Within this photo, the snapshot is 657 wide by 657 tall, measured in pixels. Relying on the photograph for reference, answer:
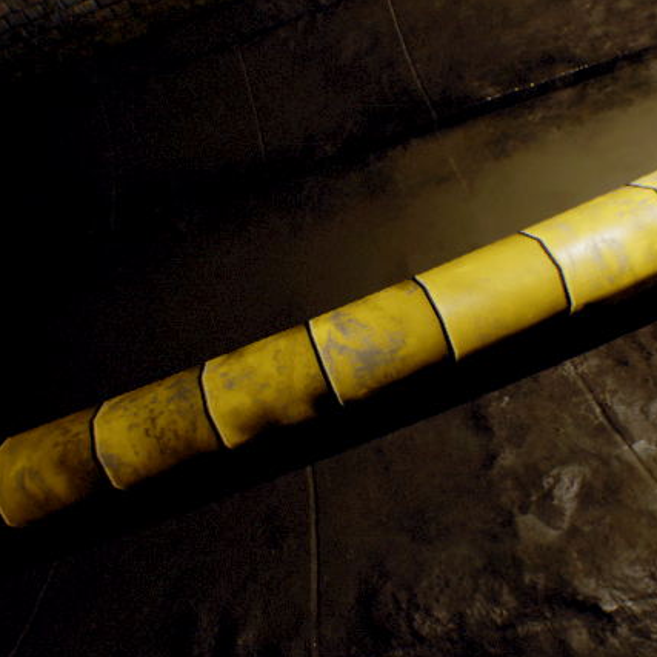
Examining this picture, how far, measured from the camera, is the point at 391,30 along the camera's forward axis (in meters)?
3.88

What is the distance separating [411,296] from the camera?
1945mm

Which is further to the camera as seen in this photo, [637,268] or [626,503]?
[637,268]

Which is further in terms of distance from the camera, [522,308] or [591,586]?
[522,308]

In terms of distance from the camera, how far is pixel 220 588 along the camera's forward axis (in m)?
1.91

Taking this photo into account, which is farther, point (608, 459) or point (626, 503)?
point (608, 459)

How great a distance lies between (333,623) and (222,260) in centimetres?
241

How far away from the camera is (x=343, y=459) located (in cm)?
223

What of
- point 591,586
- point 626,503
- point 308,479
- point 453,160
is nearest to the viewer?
point 591,586

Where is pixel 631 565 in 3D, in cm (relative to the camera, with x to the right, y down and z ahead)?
(93, 73, 152)

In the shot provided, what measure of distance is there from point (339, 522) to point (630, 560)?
3.29 feet

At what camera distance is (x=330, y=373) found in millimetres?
1904

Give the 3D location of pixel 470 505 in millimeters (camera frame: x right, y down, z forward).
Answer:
(542, 679, 1894)

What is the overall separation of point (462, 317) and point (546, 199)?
5.06 ft

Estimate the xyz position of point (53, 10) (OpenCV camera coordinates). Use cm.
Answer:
(-214, -247, 379)

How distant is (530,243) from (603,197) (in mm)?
413

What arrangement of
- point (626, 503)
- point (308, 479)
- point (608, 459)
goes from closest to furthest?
point (626, 503) < point (608, 459) < point (308, 479)

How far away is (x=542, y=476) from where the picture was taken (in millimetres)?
1906

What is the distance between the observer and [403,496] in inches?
79.2

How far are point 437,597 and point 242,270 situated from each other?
232 centimetres

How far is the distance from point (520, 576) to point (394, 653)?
47 centimetres

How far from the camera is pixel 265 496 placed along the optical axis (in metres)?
2.22

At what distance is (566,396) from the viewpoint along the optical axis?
215 centimetres
